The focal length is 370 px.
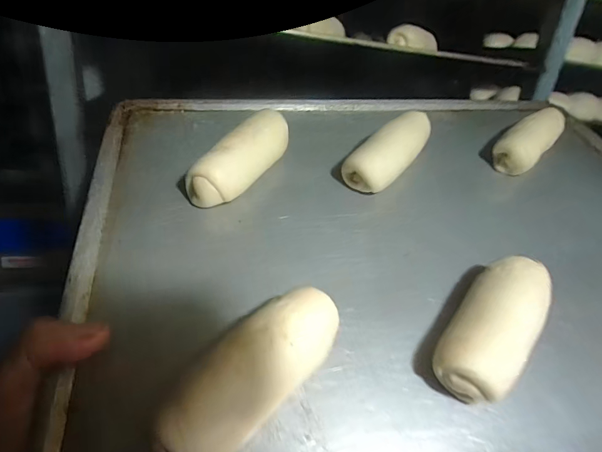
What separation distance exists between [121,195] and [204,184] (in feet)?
0.20

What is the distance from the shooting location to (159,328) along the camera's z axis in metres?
0.20

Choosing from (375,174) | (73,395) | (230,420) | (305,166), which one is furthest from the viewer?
(305,166)

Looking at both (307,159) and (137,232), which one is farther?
(307,159)

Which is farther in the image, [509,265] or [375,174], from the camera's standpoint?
[375,174]

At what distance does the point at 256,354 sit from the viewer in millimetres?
159

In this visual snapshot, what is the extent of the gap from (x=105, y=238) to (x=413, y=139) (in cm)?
23.6

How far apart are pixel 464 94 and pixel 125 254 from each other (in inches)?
21.99

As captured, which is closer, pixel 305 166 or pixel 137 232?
pixel 137 232

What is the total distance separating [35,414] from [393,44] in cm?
45.1

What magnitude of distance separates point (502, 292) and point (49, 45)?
0.38 metres

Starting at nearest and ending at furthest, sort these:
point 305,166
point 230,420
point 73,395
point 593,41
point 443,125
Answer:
point 230,420 → point 73,395 → point 305,166 → point 443,125 → point 593,41

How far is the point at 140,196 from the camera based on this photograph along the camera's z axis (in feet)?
0.84

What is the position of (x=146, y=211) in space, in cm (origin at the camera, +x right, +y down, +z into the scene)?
(-10.4, -0.9, 25.0)

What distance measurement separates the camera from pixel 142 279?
0.720ft

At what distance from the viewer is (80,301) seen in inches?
7.89

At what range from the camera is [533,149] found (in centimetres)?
30.7

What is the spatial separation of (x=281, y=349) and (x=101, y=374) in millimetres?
88

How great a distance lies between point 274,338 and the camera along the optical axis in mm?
166

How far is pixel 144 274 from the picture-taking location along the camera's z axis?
0.22 metres

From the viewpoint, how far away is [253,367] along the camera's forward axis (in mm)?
156

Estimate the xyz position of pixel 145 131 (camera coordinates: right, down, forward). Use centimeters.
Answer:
(-12.6, -7.7, 30.2)

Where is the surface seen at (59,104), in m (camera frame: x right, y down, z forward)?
(-0.213, -0.107, 0.329)
